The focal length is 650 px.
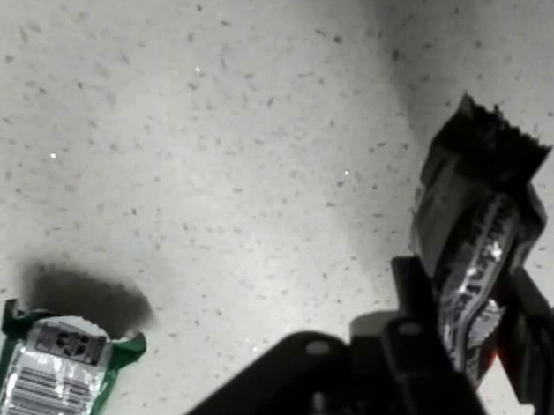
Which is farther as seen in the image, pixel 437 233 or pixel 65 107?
pixel 65 107

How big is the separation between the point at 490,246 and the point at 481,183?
0.044ft

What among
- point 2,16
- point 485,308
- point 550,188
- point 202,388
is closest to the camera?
point 485,308

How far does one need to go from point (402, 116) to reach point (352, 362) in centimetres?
12.1

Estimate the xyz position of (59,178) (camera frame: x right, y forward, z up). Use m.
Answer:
(-0.074, 0.231, 0.010)

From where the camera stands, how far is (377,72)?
0.214m

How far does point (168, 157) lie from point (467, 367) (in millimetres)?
131

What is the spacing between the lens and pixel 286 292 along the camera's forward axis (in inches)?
9.87

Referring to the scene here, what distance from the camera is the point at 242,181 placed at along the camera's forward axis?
9.09 inches

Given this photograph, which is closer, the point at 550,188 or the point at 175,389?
the point at 550,188

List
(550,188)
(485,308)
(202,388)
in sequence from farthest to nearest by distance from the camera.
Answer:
1. (202,388)
2. (550,188)
3. (485,308)

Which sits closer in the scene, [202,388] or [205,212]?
[205,212]

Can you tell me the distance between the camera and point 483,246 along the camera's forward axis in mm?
132

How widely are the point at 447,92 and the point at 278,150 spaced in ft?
0.200

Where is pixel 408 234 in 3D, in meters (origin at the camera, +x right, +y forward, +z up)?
(0.050, 0.239, -0.010)

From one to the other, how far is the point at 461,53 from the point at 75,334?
16.8 centimetres

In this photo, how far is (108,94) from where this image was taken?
21.8cm

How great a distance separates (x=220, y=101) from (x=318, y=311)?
9.1 centimetres

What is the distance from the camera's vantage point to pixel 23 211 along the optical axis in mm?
236

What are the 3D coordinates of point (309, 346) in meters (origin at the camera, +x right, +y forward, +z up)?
(0.006, 0.119, -0.026)

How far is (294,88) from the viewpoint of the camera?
216 mm

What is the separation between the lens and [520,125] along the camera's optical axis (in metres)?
0.221

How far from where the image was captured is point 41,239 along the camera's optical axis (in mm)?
241
